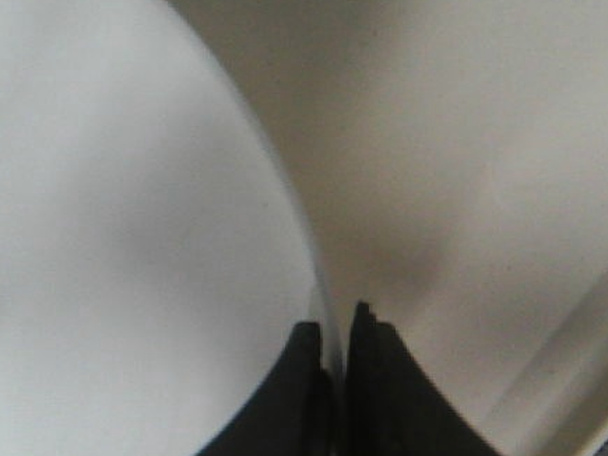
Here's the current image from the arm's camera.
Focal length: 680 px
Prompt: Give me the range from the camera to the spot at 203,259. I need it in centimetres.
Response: around 14.8 centimetres

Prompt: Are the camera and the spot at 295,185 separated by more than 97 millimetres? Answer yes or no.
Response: yes

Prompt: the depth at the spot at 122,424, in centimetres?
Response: around 16.1 centimetres

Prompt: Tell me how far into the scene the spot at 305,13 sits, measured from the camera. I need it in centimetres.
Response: around 14.7 centimetres

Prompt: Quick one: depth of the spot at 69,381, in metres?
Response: around 0.163 metres

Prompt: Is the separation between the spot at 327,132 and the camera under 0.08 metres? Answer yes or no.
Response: no

